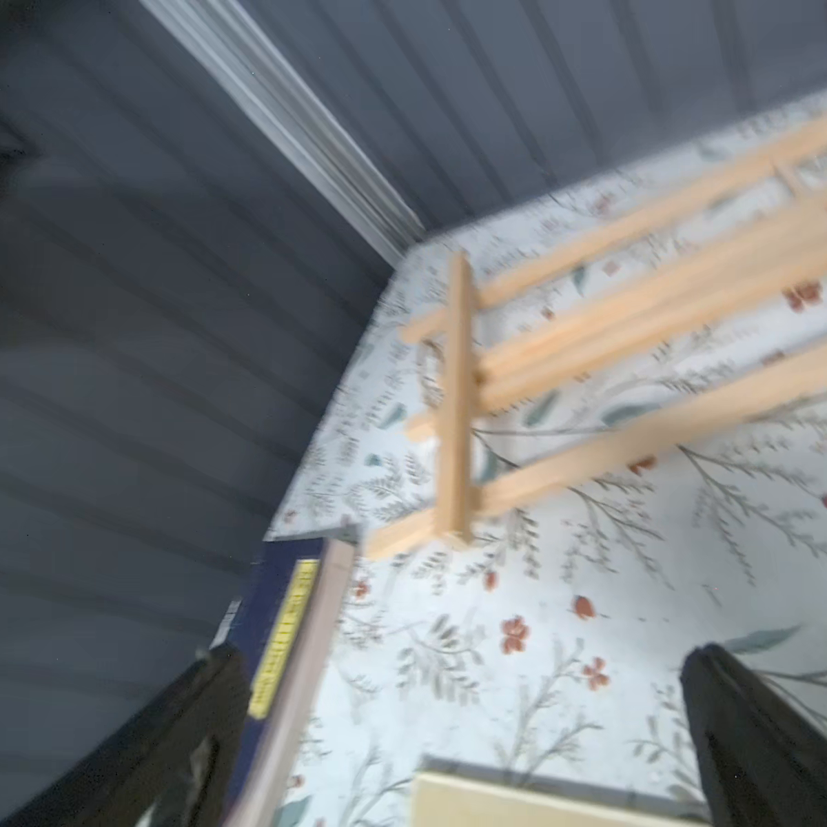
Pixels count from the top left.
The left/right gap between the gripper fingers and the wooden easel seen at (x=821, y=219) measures 6.6 inches right.
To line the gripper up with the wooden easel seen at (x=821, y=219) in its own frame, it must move 2.5 inches up.
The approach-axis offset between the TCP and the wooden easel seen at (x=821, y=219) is 7.0 inches.
